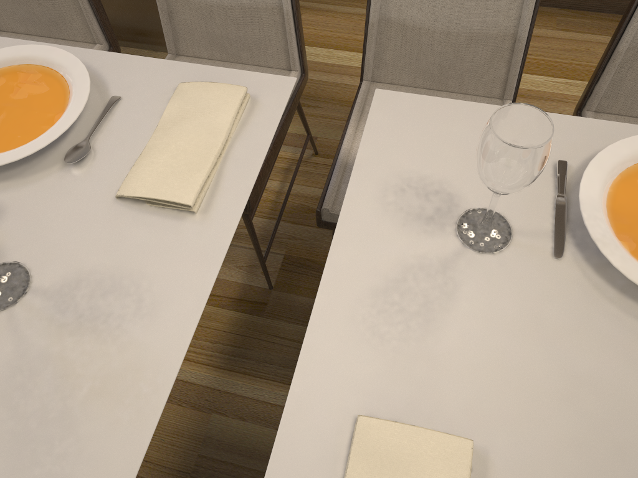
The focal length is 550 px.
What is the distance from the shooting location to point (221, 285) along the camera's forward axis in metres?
1.66

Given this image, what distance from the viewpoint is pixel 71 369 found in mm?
747

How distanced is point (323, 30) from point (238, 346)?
1.41 meters

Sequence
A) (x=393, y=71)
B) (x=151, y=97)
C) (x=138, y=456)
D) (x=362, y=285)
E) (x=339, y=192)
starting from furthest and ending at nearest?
(x=393, y=71) → (x=339, y=192) → (x=151, y=97) → (x=362, y=285) → (x=138, y=456)

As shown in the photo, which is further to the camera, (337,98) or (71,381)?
(337,98)

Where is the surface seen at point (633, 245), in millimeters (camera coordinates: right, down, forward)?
(449, 42, 787)

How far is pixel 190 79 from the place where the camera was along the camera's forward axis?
41.8 inches

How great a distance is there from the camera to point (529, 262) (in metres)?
0.80

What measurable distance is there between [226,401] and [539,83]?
1588 mm

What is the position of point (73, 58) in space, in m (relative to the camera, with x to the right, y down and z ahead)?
(-0.47, -0.30, 1.07)

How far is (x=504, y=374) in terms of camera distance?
0.71 m

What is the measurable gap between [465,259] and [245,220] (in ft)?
2.25

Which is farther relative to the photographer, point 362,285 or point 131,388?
point 362,285

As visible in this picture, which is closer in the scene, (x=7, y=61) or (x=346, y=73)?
(x=7, y=61)

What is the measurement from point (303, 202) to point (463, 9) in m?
0.81

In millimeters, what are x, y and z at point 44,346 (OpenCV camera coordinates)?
(-381, 182, 767)

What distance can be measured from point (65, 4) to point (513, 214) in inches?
53.3

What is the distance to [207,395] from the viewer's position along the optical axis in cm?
148

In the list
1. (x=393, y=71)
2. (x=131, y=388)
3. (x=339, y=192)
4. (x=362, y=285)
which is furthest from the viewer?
(x=393, y=71)

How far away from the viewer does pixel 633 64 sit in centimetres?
125

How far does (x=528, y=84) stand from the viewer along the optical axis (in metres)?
2.08

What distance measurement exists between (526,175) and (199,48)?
3.71 ft

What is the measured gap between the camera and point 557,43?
2200mm
